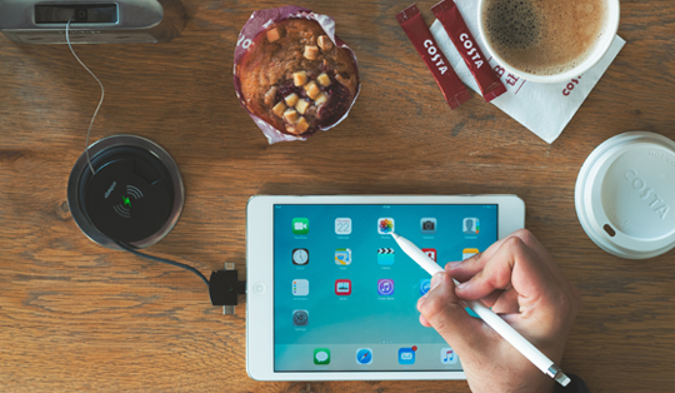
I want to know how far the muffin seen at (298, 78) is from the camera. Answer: 39.3 cm
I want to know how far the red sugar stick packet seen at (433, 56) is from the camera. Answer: 43.7 cm
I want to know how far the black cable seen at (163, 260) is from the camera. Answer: 44.3 cm
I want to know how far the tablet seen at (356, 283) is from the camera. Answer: 43.6 cm
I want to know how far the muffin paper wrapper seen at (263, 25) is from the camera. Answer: 42.6 cm
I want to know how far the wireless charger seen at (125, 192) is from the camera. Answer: 43.2 cm
